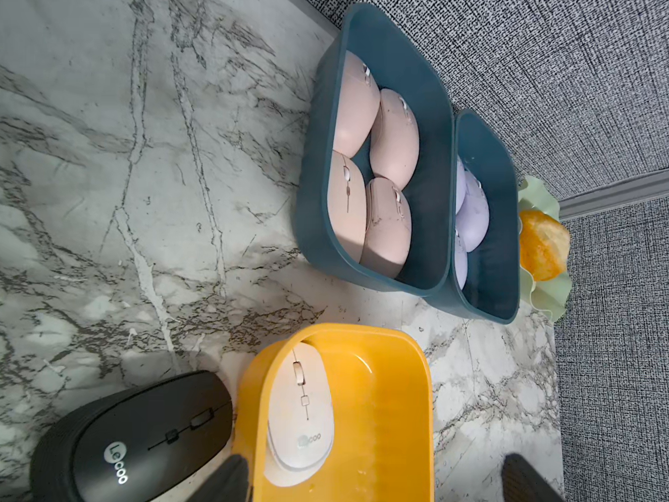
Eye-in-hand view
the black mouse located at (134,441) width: 5.6 cm
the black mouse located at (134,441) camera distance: 17.9 cm
